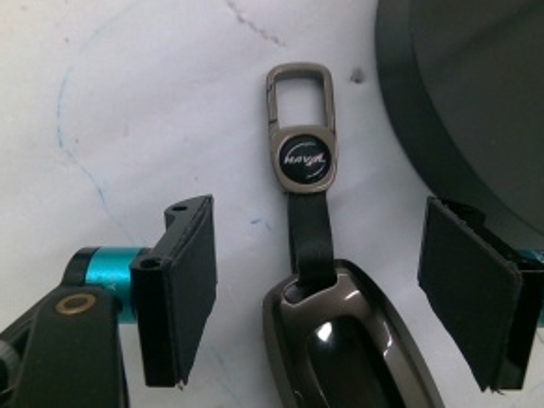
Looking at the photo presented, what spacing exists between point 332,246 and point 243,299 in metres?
0.033

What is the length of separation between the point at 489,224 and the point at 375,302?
0.117 feet

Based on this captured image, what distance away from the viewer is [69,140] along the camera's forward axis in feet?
0.426

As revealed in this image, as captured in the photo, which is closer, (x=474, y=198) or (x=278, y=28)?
(x=474, y=198)

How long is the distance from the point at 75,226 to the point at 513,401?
14.7cm

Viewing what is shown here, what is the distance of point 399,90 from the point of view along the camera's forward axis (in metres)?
0.117

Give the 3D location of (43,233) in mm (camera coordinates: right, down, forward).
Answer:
(-71, 9, 127)

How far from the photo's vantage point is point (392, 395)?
10.6 centimetres

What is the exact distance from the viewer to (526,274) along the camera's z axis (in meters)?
0.065

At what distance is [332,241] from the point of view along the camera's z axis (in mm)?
128

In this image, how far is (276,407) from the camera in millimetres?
122

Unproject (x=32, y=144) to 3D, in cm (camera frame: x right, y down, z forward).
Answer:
(-7.6, -1.9, 13.0)

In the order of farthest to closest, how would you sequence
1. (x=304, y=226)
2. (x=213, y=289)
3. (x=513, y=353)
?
(x=304, y=226), (x=213, y=289), (x=513, y=353)

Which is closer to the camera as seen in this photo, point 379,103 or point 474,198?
point 474,198

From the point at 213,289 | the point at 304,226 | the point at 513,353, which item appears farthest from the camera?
the point at 304,226

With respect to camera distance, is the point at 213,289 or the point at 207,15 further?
the point at 207,15

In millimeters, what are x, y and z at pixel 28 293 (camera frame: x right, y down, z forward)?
(-75, 27, 125)

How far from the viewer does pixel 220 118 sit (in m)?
0.131

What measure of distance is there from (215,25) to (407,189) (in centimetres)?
8.3

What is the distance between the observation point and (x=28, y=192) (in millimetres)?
128

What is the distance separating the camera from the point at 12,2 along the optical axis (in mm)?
135
